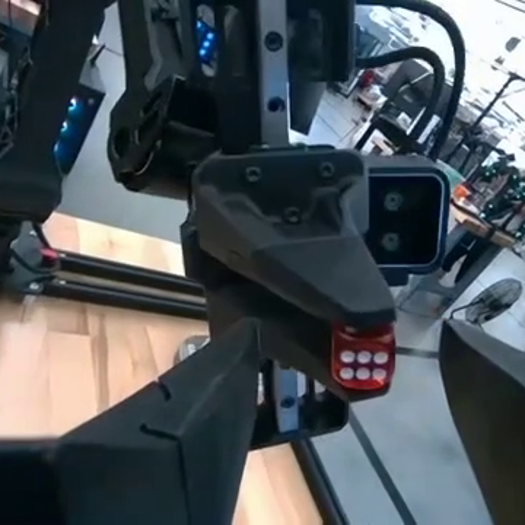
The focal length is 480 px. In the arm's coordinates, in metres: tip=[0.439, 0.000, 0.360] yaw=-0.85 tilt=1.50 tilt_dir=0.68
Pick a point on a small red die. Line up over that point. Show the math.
Small red die: at (360, 358)
Spot straight below the gripper: below the picture
Offset right in the picture ≈ 0.005 m
Offset up in the picture ≈ 0.006 m
Picture right, in the arm's axes = (cos(yaw), sin(yaw)) = (cos(-0.85), sin(-0.85)) = (0.660, -0.751)
Picture up, in the arm's axes = (-sin(yaw), cos(yaw)) = (0.751, 0.660)
Move = offset right × picture right + offset up × picture up = 0.005 × (0.660, -0.751) + 0.006 × (0.751, 0.660) = (0.008, 0.000) m
Target = tip + move = (0.439, 0.000) + (0.008, 0.000) = (0.447, 0.000) m
Distance to move = √(0.008² + 0.000²) = 0.008 m
Already lined up (within 0.02 m)? 0.008 < 0.02, so yes
